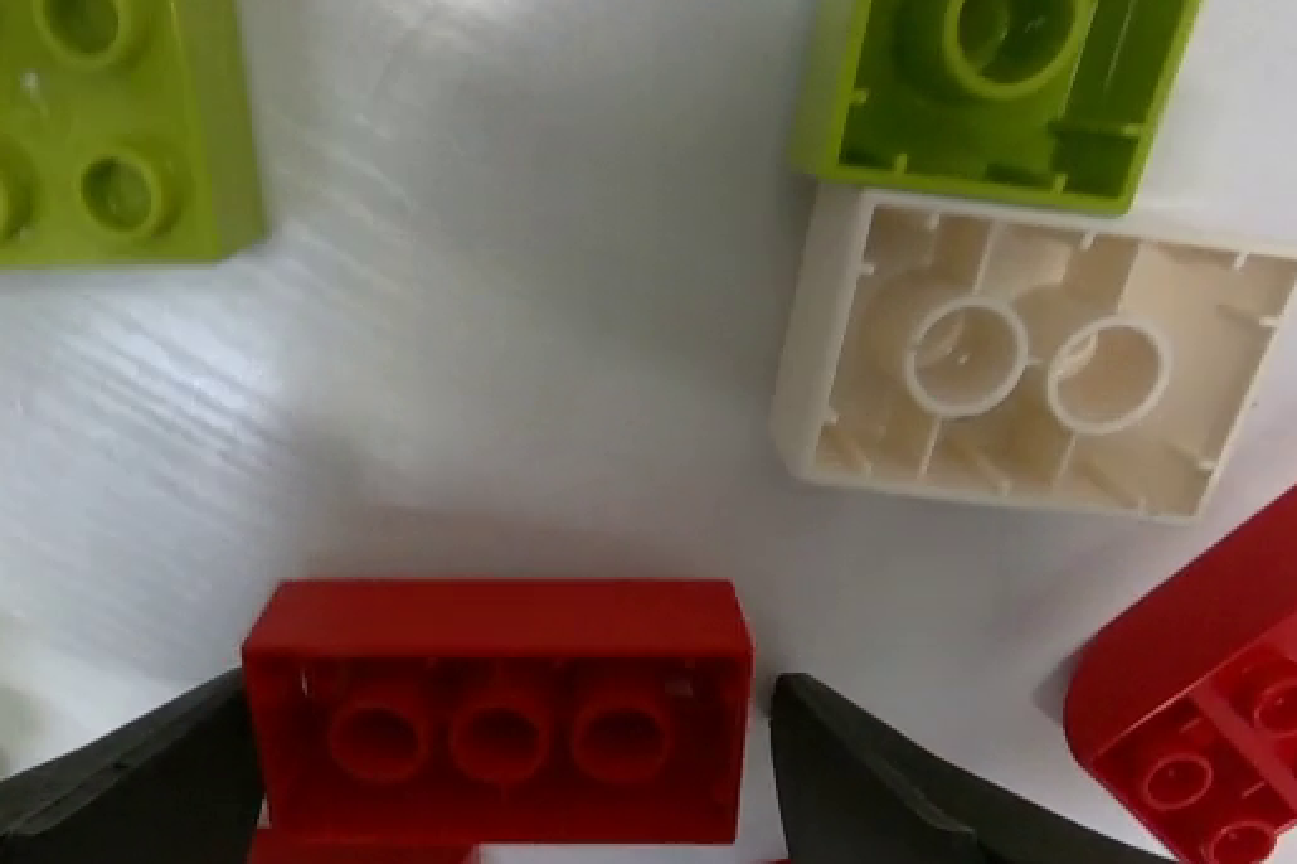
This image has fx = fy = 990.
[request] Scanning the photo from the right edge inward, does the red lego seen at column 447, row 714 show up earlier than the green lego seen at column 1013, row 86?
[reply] no
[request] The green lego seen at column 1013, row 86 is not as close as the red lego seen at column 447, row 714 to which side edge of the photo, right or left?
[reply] left
